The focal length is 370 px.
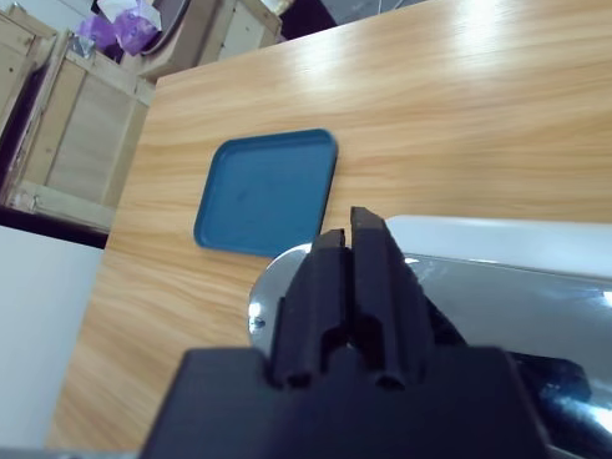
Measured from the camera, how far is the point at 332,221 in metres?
0.411

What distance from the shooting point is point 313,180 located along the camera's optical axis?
0.442m

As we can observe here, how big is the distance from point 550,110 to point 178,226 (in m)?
0.506

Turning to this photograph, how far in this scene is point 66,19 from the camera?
3.628m

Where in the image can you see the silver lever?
[586,318]

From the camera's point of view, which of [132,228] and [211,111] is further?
[132,228]

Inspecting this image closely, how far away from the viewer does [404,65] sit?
407 millimetres

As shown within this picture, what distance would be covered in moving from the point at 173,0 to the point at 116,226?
983 millimetres

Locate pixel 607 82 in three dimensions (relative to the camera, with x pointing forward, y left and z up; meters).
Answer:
(0.276, -0.237, 0.116)

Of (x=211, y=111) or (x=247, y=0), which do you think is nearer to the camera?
(x=211, y=111)

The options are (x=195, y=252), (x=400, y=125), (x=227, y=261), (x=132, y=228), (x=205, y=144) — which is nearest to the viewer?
(x=400, y=125)

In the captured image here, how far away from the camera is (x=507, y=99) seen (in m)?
0.324

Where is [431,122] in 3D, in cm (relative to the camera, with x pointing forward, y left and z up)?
(36.6, -12.5, 10.6)

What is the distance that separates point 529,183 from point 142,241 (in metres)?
0.580

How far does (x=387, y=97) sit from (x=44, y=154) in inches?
50.36

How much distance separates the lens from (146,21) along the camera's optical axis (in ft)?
4.585

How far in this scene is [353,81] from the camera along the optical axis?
449mm

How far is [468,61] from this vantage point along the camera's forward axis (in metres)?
0.360
